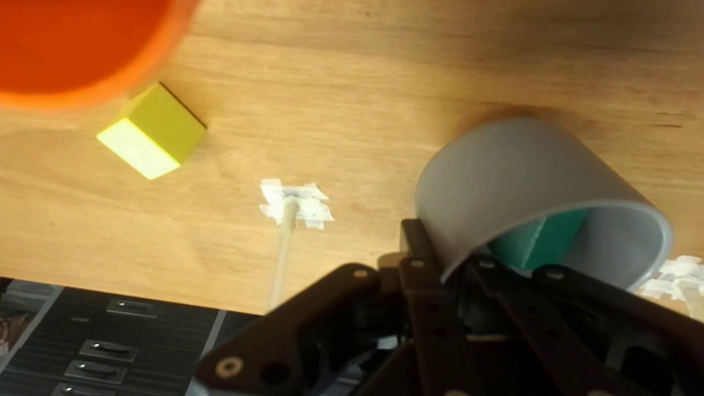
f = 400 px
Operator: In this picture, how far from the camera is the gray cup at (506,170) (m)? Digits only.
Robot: 0.144
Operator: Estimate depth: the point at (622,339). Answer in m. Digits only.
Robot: 0.102
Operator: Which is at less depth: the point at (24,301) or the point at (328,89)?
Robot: point at (328,89)
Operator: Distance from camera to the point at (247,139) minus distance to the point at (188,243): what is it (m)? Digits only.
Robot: -0.092
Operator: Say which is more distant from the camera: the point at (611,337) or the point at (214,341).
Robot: point at (214,341)
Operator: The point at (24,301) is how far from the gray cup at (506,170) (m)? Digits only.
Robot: 3.043
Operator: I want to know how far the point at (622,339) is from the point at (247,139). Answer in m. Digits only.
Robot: 0.193
